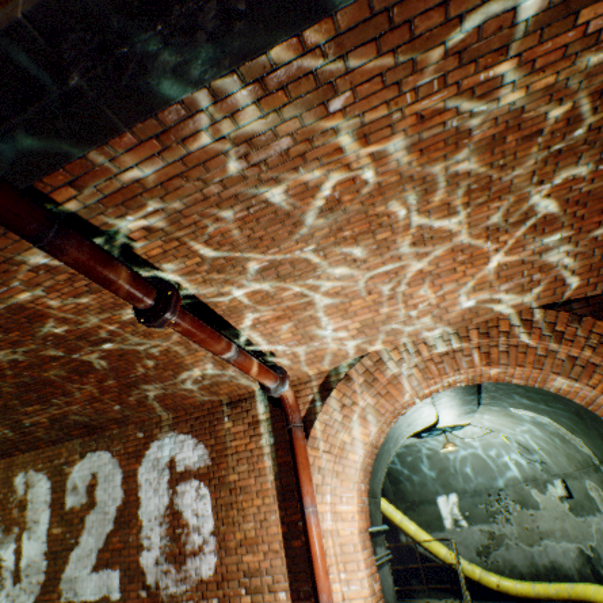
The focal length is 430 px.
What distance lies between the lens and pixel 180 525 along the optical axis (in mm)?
5606

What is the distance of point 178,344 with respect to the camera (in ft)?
16.7

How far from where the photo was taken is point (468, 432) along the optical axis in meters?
12.2

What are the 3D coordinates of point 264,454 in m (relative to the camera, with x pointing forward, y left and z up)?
(5.65, 0.51, -2.08)

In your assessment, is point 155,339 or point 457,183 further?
point 155,339

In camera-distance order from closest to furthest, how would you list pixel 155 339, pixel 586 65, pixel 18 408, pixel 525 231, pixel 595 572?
pixel 586 65, pixel 525 231, pixel 155 339, pixel 18 408, pixel 595 572

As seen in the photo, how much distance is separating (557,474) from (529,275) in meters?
8.41

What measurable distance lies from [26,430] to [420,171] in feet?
22.5

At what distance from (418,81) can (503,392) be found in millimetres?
7624

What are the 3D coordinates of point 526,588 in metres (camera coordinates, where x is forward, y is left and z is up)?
(11.20, -5.76, -7.46)

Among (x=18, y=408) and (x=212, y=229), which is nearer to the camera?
(x=212, y=229)

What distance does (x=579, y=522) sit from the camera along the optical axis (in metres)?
10.4

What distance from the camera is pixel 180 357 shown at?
5.30 meters

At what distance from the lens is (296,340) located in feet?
17.4

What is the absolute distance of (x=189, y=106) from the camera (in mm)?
2220

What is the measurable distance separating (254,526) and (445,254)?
3973mm

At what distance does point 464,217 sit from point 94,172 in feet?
9.83

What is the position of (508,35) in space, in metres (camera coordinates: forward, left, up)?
(2.45, -1.02, 1.31)

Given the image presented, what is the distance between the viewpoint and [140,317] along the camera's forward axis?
3.21m

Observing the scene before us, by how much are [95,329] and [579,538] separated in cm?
1186

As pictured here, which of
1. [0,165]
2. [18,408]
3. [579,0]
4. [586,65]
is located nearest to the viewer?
[0,165]

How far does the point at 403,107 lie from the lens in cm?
273

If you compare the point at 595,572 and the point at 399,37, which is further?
the point at 595,572
